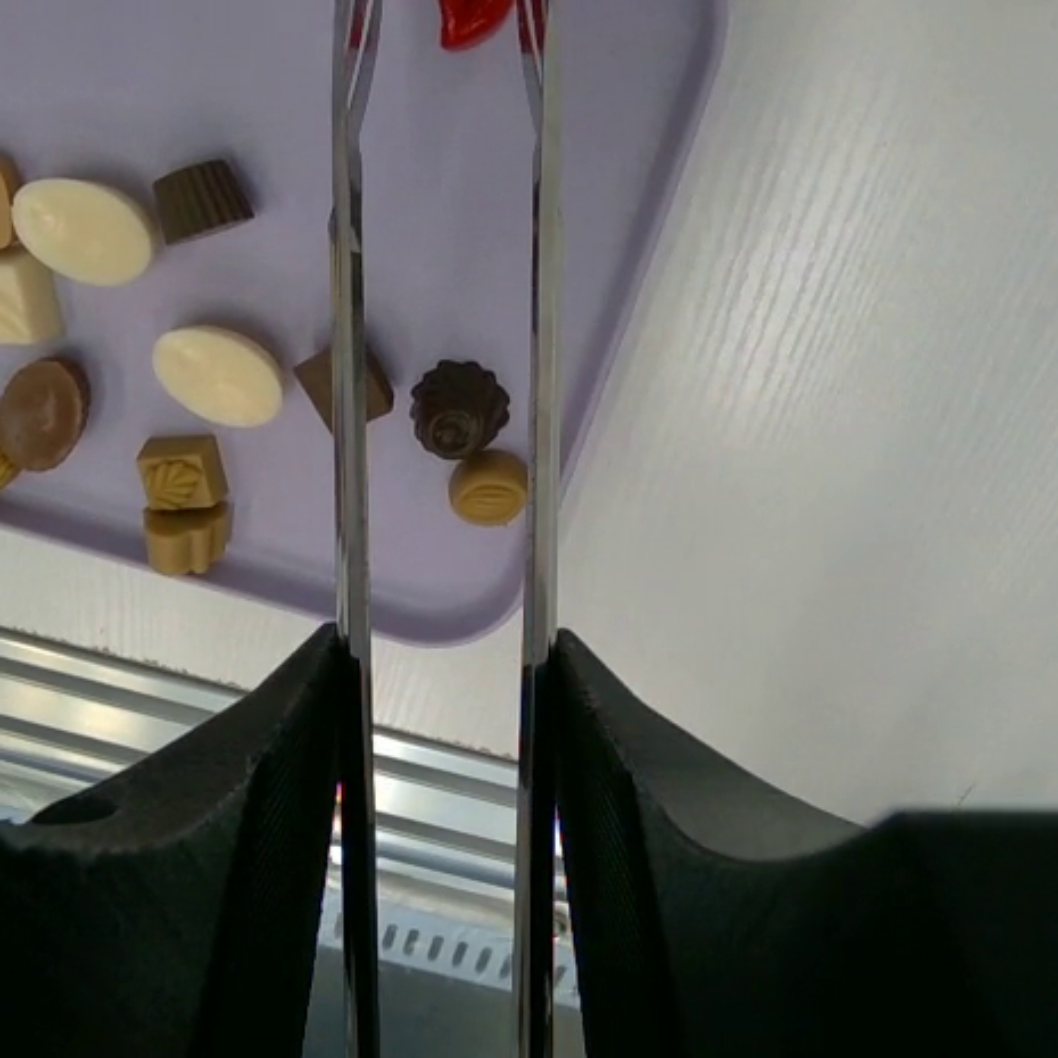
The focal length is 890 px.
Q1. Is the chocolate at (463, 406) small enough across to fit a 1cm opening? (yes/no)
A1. no

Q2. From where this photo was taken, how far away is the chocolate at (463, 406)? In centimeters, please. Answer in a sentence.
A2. The distance from the camera to the chocolate at (463, 406) is 25.5cm.

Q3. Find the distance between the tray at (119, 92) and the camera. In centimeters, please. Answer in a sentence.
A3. The distance between the lens and the tray at (119, 92) is 23.6cm.

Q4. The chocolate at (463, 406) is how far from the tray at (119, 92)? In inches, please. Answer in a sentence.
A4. In the real scene, the tray at (119, 92) and the chocolate at (463, 406) are separated by 4.9in, point to point.

